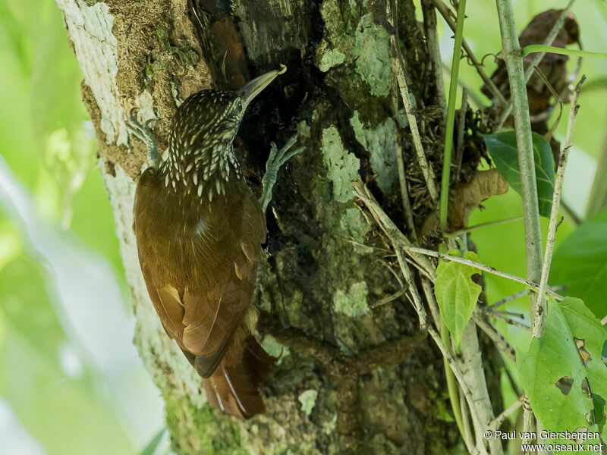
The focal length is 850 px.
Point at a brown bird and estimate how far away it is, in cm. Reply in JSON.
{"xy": [209, 244], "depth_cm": 45.8}
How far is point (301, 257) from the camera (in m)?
0.483
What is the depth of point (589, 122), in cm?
56.9
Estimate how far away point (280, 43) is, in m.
0.459
